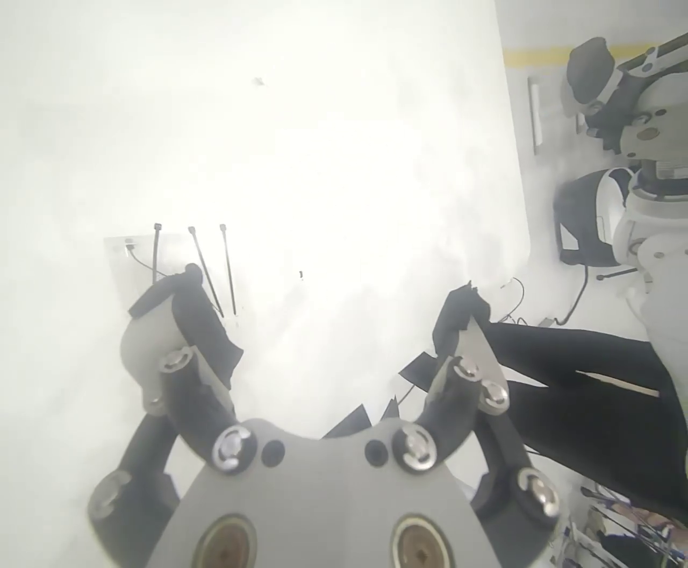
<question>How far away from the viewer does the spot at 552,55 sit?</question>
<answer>1.706m</answer>
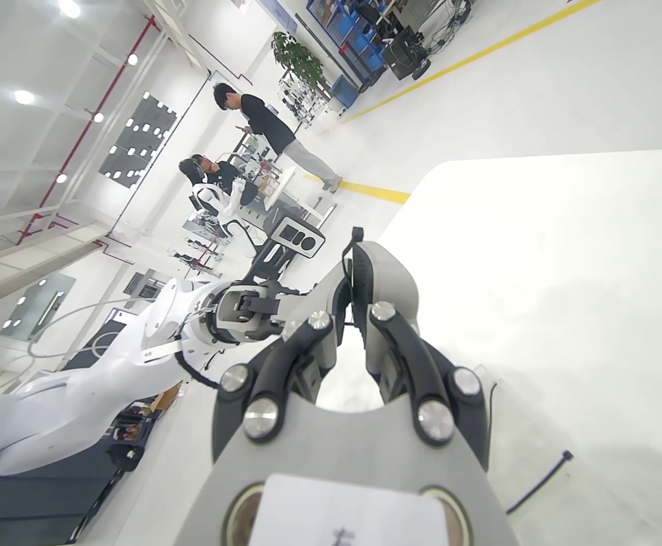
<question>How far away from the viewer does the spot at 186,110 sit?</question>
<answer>5.206m</answer>
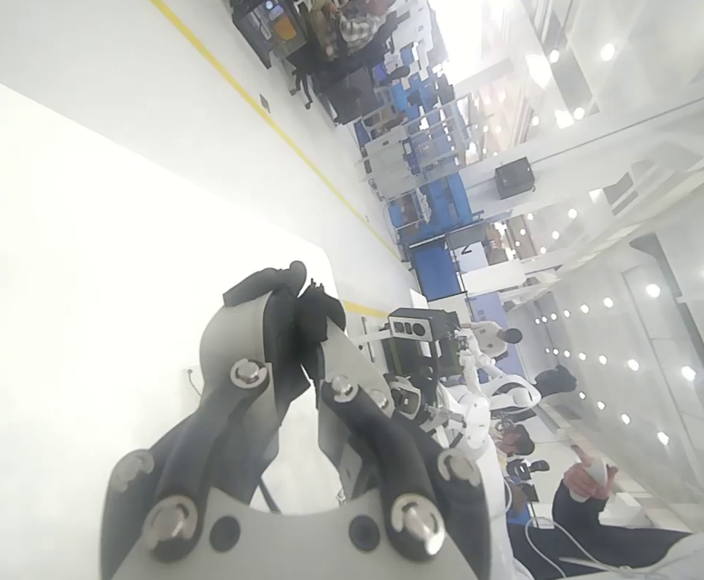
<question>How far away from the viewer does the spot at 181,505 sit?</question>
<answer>0.054m</answer>
